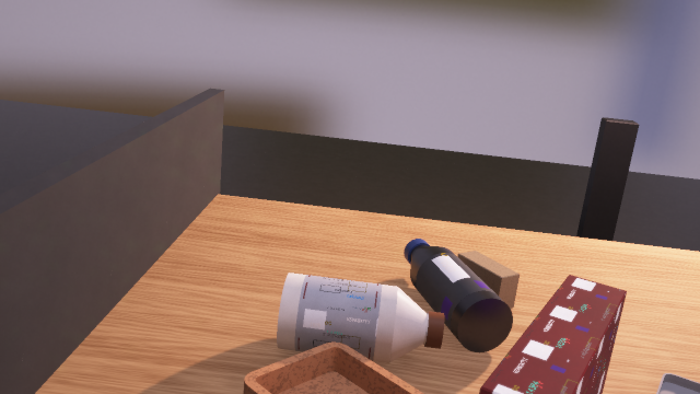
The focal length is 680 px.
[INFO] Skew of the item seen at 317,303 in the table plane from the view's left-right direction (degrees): 5
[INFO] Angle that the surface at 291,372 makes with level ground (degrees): 90
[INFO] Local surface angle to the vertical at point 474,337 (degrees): 0
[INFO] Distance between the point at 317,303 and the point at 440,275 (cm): 15
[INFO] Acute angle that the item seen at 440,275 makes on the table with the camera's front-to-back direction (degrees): 17
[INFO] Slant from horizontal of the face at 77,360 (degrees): 0
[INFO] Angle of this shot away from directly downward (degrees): 73
